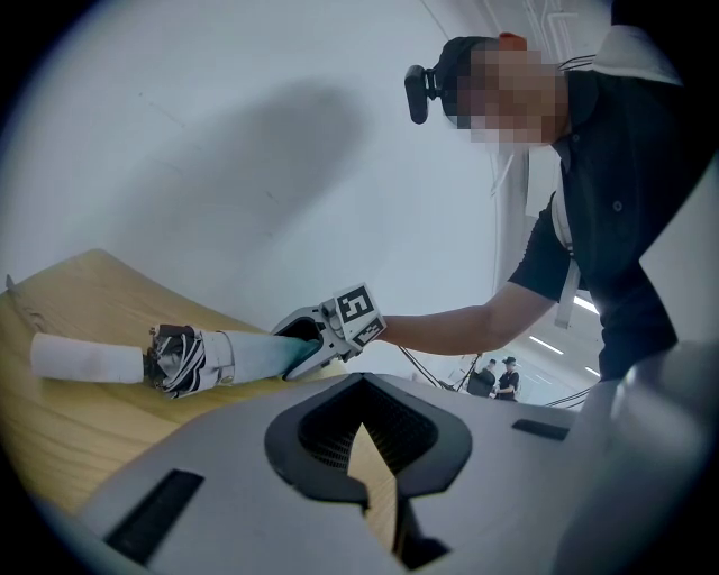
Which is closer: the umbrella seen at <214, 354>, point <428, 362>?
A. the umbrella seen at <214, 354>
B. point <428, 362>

A

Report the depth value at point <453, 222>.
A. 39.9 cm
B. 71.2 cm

B

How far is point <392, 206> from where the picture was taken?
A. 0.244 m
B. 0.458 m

B

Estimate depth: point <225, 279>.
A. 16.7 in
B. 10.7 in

B

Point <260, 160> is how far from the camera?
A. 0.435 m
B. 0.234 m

B

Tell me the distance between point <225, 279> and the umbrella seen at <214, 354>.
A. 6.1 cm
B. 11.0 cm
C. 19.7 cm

C

